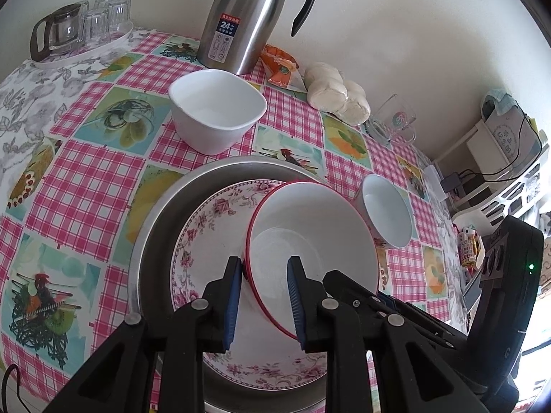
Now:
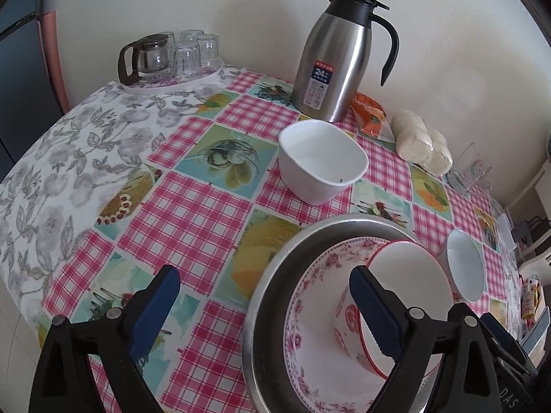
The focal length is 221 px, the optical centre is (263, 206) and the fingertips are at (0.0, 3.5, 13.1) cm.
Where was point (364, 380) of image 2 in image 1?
[282, 339]
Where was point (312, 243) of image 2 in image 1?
[199, 190]
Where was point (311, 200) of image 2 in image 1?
[207, 150]
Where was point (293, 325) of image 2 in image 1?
[183, 281]
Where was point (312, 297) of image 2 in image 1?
[203, 248]
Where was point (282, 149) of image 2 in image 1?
[172, 101]
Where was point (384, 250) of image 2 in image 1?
[280, 192]
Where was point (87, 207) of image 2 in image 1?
out of view
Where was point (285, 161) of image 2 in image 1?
[177, 112]
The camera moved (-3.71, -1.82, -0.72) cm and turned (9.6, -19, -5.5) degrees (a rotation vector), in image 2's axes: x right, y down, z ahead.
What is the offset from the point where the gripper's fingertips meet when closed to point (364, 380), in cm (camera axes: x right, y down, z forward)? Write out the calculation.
Match in image 1: (282, 339)
Lens distortion: too large to triangulate
Depth: about 13.8 cm
Right of the camera: about 9.3 cm
Down from the camera: about 15.9 cm
Offset = (right, down, depth) - fingertips = (9.3, 15.9, 13.8) - (0.0, 3.5, 13.1) = (9.3, 12.4, 0.7) cm
Is that point where the fingertips would close? no
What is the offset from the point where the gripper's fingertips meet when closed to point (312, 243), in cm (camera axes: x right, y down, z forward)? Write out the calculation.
Match in image 1: (199, 190)
Lens distortion: too large to triangulate
Depth: about 18.4 cm
Right of the camera = (x - centre x) * depth / focal length = (312 - 263) * 18.4 / 221 = 4.1 cm
Down from the camera = (y - centre y) * depth / focal length = (243 - 206) * 18.4 / 221 = 3.1 cm
Offset = (right, down, depth) - fingertips = (4.1, 3.1, 18.4) - (0.0, 3.5, 13.1) = (4.1, -0.4, 5.3) cm
Is that point where the fingertips would close? no
